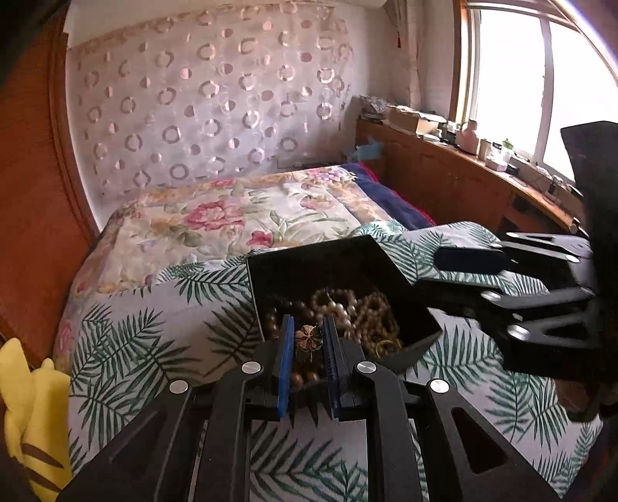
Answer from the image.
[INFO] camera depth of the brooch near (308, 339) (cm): 12.5
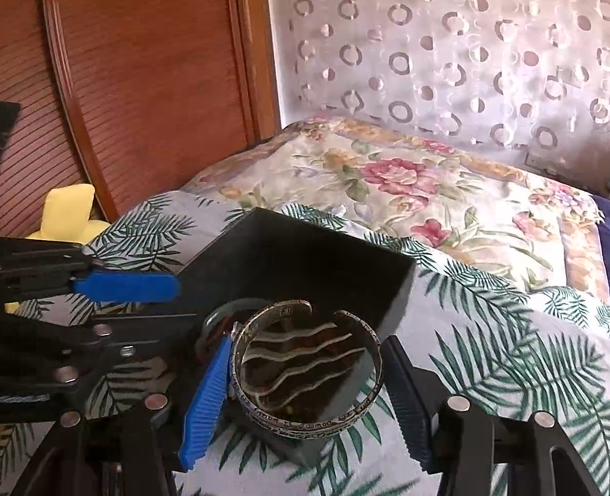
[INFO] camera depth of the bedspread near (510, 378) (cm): 16.0
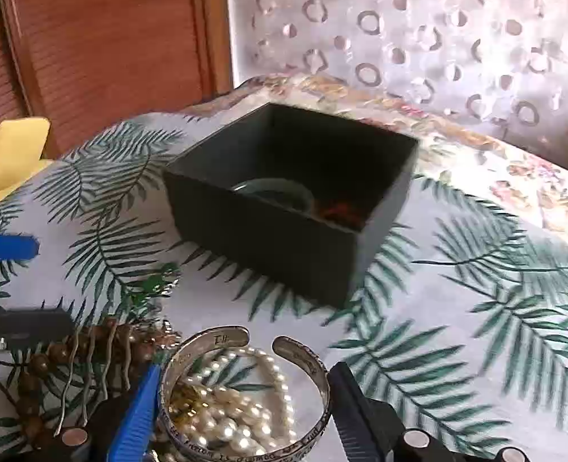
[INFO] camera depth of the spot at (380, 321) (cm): 18.5
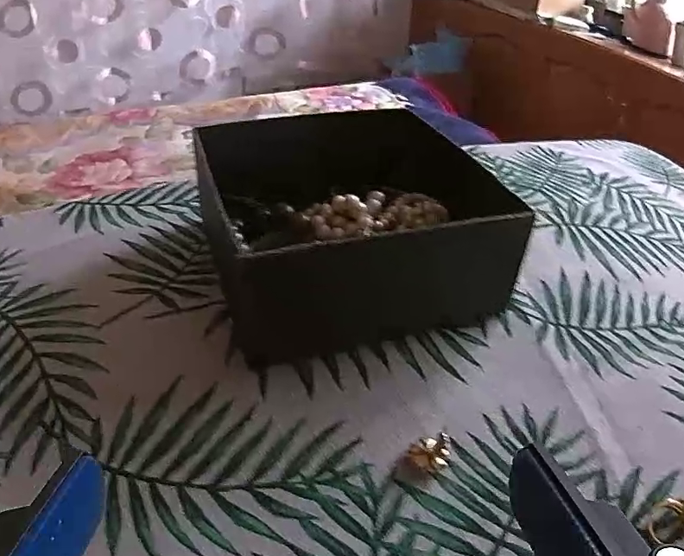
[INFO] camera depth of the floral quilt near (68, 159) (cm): 104.8
